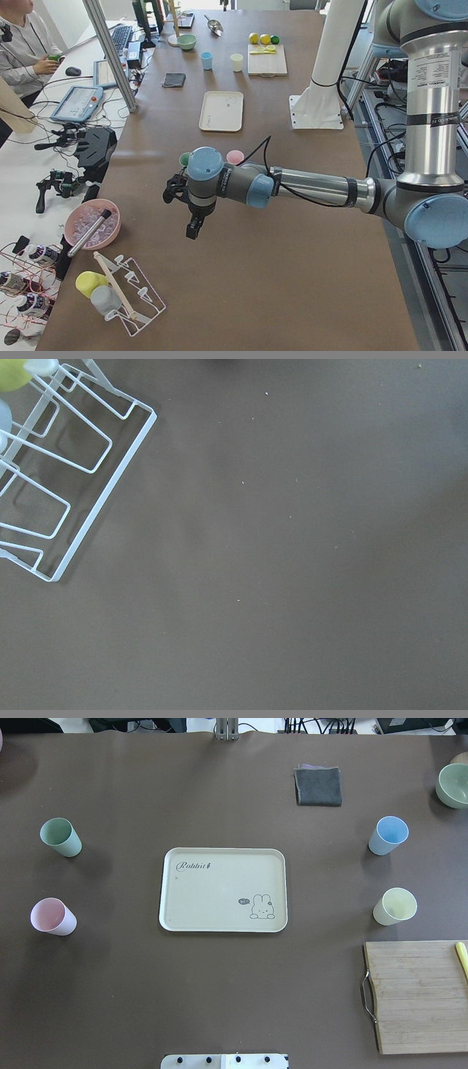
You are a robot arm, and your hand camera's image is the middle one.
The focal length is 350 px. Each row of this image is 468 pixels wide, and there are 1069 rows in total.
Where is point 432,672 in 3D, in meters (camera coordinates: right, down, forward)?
(0.206, 0.144, 0.356)

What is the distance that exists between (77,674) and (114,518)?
174mm

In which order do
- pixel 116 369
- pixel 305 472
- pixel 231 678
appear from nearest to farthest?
1. pixel 231 678
2. pixel 305 472
3. pixel 116 369

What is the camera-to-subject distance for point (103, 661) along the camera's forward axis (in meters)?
0.37

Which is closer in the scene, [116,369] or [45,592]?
[45,592]

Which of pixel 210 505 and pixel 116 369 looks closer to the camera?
pixel 210 505

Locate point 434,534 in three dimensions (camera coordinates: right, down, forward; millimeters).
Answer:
(217, 0, 374)

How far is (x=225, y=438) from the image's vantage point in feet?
1.30

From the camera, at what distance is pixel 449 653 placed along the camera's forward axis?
0.36 meters

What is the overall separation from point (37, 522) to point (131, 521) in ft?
0.36

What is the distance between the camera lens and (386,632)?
1.192 ft

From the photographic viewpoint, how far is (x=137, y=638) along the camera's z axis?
37.4 cm

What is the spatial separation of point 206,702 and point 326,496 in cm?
25.6

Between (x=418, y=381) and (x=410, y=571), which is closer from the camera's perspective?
(x=410, y=571)

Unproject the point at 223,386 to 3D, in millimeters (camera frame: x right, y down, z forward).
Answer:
(-12, -173, 405)

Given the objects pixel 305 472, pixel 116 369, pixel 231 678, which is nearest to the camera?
pixel 231 678

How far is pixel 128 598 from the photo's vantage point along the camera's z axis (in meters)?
0.38

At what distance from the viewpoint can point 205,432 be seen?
15.74 inches

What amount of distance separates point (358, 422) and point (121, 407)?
0.898 feet

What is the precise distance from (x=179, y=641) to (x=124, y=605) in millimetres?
72

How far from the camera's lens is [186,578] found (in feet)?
1.25

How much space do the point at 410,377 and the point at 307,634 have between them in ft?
1.03

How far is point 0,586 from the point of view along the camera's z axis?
38.9 centimetres
